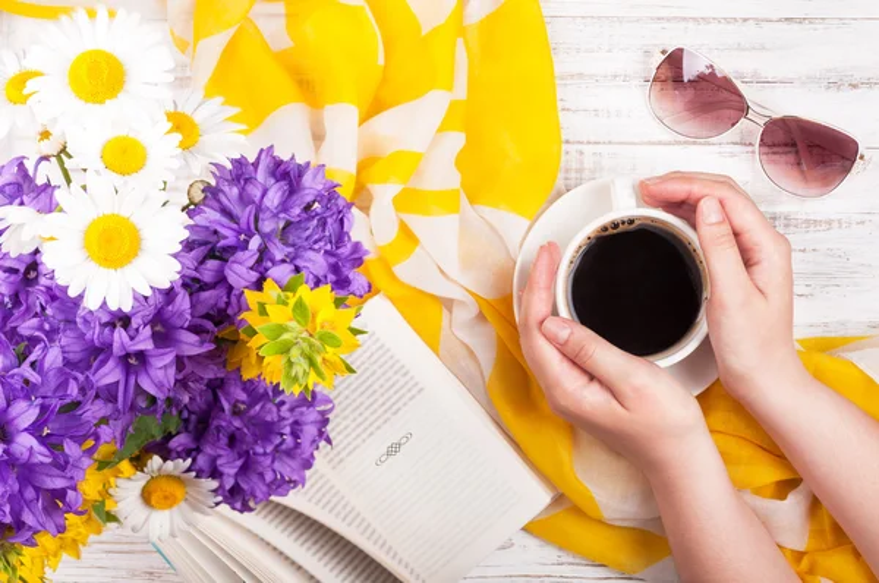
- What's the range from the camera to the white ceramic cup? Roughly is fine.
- Approx. 70 centimeters
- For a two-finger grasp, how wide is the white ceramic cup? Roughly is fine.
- Approx. 9 centimeters
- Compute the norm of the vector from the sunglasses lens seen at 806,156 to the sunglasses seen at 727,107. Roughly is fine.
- Approx. 6 centimeters
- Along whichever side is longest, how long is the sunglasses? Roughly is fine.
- Approx. 14 centimeters
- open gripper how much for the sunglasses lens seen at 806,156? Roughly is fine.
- Approx. 6 centimeters
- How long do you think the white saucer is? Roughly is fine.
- Approx. 14 centimeters
